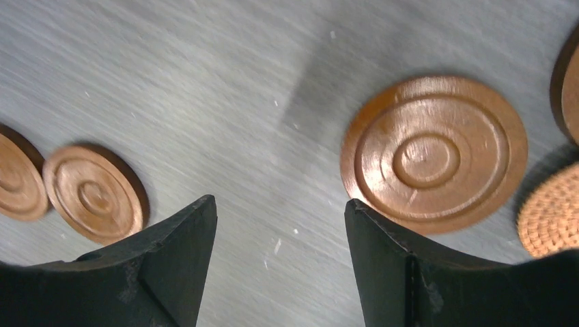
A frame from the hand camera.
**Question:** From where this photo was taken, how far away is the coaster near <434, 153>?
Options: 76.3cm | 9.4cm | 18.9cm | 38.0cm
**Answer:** 18.9cm

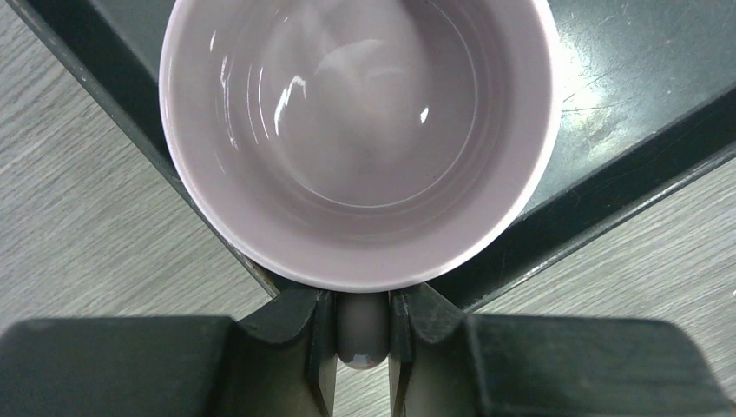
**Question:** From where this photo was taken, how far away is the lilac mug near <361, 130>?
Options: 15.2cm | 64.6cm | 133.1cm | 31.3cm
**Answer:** 15.2cm

